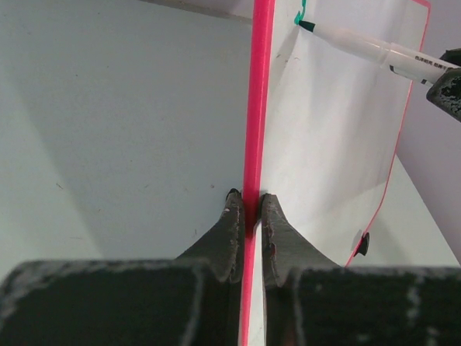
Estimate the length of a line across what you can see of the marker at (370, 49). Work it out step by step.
True size ≈ 5.8 cm
Edges: (299, 24), (440, 75)
Size in pixels = √((440 − 299)² + (75 − 24)²) = 150 px
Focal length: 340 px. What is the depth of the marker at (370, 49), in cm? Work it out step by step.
Depth = focal length × true size / size in pixels = 340 × 5.8 / 150 = 13.1 cm
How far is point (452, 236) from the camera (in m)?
0.793
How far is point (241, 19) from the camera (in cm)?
60.7
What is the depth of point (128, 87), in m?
0.339
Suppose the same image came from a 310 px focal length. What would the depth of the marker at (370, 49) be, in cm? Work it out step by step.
Depth = focal length × true size / size in pixels = 310 × 5.8 / 150 = 12.0 cm
